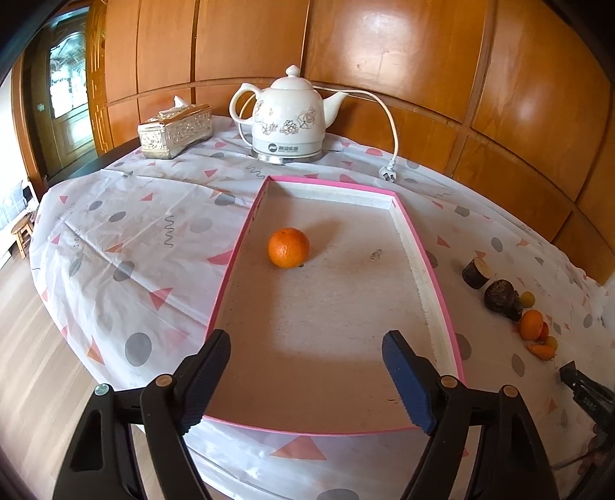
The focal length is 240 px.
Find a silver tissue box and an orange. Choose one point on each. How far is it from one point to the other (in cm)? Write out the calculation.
Silver tissue box: pixel (178, 127), depth ≈ 40.3 cm
Orange: pixel (289, 245), depth ≈ 20.8 cm
Difference in the image plane ≈ 40.0 cm
Depth difference = 40.3 - 20.8 = 19.5 cm
Straight-line distance = √(difference in the image plane² + depth difference²) = √(40.0² + 19.5²) = 44.5 cm
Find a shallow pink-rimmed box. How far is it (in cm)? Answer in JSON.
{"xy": [306, 370], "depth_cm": 16.3}
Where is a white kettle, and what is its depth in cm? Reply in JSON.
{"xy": [289, 120], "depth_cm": 35.6}
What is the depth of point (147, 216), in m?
0.278
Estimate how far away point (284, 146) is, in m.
0.392
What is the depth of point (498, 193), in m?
0.396
